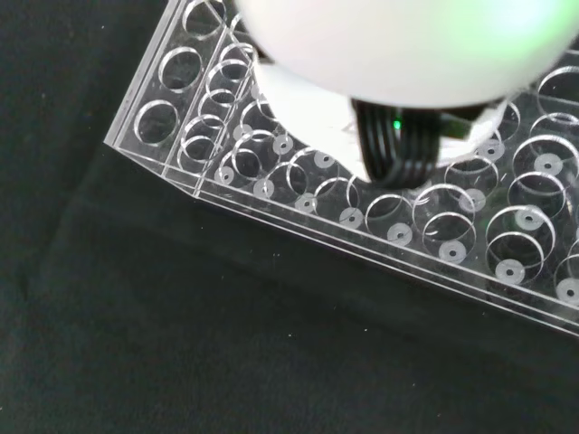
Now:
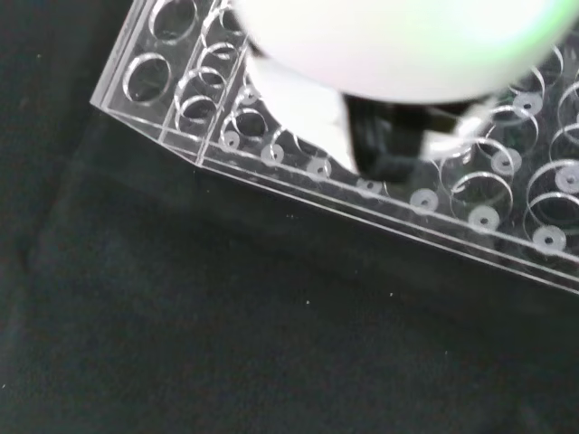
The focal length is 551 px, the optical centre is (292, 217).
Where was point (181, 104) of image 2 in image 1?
[182, 145]
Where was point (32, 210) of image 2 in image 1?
[33, 242]
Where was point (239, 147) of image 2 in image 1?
[233, 182]
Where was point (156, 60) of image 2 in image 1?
[164, 105]
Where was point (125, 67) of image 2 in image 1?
[136, 111]
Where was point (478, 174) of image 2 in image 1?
[446, 214]
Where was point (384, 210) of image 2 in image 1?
[365, 243]
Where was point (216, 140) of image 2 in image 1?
[212, 176]
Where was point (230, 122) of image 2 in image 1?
[225, 163]
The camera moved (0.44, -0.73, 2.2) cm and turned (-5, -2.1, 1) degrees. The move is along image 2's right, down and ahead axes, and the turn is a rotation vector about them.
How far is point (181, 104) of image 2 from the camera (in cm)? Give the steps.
In image 1: (182, 145)
Lens distortion: small
With the camera's turn undone = (182, 145) rotated by (5, 2.1, -1) degrees = (200, 98)
Disparity in x = 200 - 181 = 19 px
Pixels from centre = 200 - 292 = -92 px
Depth = (focal length · move right - pixels from centre · move ahead) / disparity = (551 · 0.44 - (-92) · 2.2) / 19 = (242.44 - (-202.4)) / 19 = 444.84 / 19 = 23.4 cm
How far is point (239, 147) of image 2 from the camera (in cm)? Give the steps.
In image 1: (233, 182)
Lens distortion: small
With the camera's turn undone = (233, 182) rotated by (5, 2.1, -1) degrees = (252, 134)
Disparity in x = 252 - 239 = 13 px
Pixels from centre = 252 - 292 = -40 px
Depth = (focal length · move right - pixels from centre · move ahead) / disparity = (551 · 0.44 - (-40) · 2.2) / 13 = (242.44 - (-88)) / 13 = 330.44 / 13 = 25.4 cm
